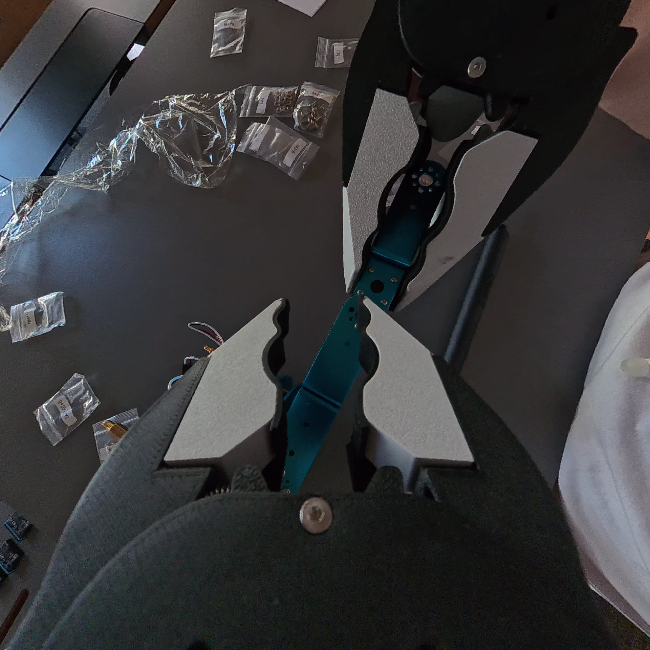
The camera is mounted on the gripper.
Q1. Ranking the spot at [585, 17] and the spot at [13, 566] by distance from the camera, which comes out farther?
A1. Between the spot at [585, 17] and the spot at [13, 566], the object deeper in the scene is the spot at [13, 566].

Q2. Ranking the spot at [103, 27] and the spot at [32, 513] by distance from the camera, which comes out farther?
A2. Between the spot at [103, 27] and the spot at [32, 513], the object deeper in the scene is the spot at [103, 27].

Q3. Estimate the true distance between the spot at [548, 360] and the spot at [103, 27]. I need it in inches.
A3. The spot at [103, 27] lies at a distance from the spot at [548, 360] of about 25.2 inches.

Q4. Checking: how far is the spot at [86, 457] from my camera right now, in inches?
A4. Relative to the camera, the spot at [86, 457] sits at a depth of 9.9 inches.

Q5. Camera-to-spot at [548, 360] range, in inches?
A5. From where the picture was taken, the spot at [548, 360] is about 8.9 inches away.

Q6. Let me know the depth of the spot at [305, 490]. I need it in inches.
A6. Measured from the camera, the spot at [305, 490] is 9.0 inches away.

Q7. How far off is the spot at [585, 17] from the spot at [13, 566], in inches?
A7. The segment joining the spot at [13, 566] and the spot at [585, 17] has a length of 42.9 inches.

